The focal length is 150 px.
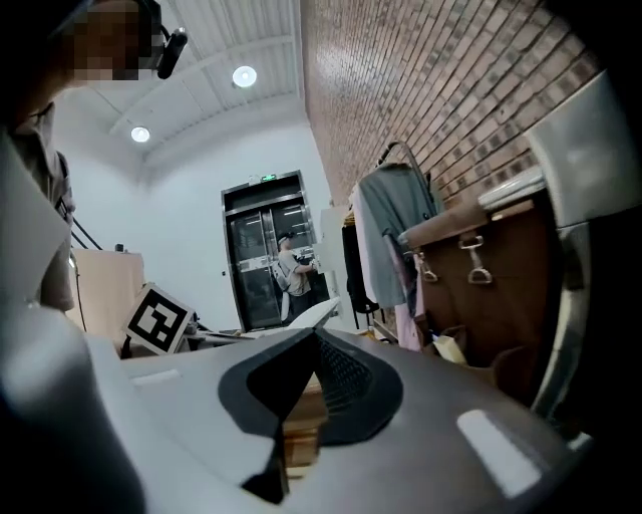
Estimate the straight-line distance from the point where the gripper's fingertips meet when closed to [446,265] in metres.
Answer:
0.226

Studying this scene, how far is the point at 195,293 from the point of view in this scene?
2630 millimetres

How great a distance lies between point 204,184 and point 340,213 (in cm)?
327.4

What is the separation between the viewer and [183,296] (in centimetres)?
256.8

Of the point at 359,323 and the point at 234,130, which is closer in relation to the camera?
the point at 359,323

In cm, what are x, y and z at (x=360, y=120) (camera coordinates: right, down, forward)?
(39.4, -122.4, 111.1)

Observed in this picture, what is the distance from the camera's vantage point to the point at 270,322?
290.9 centimetres

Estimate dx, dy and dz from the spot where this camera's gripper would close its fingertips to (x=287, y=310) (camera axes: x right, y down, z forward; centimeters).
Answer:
(-59.6, 108.0, 274.1)

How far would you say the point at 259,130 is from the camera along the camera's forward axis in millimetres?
3185

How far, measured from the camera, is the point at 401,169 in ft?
1.966

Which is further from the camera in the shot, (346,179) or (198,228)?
(198,228)

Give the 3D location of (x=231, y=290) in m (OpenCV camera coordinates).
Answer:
(-1.743, 0.752, 2.760)

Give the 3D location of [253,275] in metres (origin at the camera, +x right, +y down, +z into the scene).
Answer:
(-1.355, 0.468, 3.014)

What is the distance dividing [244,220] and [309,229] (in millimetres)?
1473

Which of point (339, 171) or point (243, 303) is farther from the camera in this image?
point (243, 303)

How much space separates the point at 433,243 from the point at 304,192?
10.569 ft

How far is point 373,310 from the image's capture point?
1.324 meters

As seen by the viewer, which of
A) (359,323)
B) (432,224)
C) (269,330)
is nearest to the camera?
(432,224)

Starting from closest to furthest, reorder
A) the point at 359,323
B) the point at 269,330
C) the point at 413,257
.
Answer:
the point at 413,257 → the point at 359,323 → the point at 269,330

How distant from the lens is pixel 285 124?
3.283 metres

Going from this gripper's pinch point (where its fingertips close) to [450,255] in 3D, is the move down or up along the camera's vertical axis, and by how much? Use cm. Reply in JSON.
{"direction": "up", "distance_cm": 5.0}

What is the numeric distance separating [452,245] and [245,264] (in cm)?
335.0

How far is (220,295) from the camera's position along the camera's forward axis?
2717 mm

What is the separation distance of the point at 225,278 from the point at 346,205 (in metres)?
2.691

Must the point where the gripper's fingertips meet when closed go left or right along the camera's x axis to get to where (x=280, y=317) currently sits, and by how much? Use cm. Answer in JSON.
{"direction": "left", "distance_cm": 76.8}

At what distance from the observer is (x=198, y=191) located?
2.861 meters

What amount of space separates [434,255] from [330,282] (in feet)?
8.897
